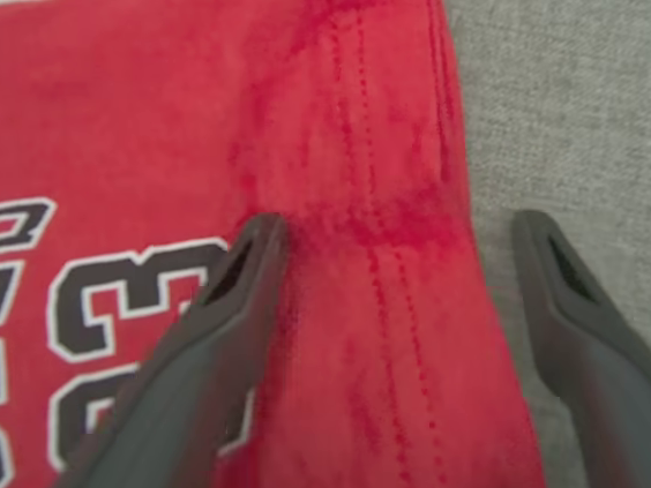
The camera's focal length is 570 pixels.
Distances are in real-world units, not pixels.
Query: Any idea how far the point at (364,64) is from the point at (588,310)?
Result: 5.5 cm
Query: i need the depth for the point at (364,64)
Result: 9.8 cm
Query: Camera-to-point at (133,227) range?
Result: 10.0 cm
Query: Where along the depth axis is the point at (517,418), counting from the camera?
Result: 8.9 cm
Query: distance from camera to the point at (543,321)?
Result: 8.2 cm
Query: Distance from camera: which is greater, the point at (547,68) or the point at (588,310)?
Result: The point at (547,68)
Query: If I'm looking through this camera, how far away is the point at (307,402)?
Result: 9.3 cm
